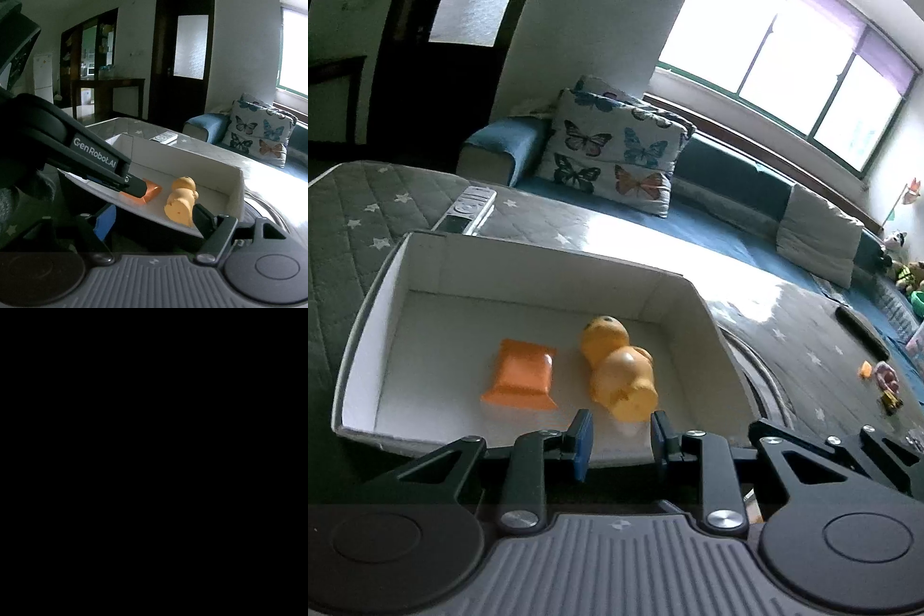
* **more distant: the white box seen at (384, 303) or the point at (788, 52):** point at (788, 52)
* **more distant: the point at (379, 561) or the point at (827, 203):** point at (827, 203)
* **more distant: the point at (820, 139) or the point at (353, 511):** point at (820, 139)
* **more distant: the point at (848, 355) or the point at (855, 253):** point at (855, 253)
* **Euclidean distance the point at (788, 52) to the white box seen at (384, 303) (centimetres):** 292
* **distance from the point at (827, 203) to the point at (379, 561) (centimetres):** 223
